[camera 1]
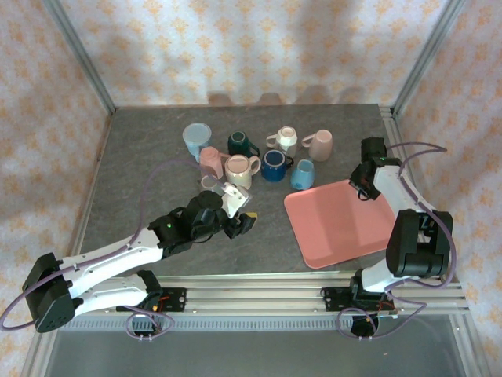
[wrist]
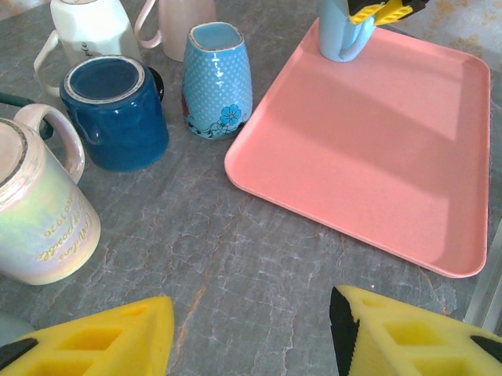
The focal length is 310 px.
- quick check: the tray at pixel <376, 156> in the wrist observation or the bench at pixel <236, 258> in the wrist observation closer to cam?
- the bench
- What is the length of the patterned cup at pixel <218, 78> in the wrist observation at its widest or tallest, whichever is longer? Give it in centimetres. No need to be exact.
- 12 centimetres
